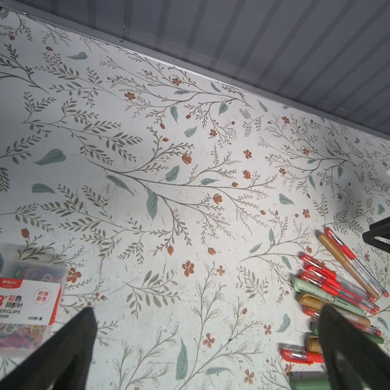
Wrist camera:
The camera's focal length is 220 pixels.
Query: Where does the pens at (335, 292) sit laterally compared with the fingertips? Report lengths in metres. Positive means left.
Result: -0.201
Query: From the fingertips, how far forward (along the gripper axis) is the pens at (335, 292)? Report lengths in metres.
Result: 0.178
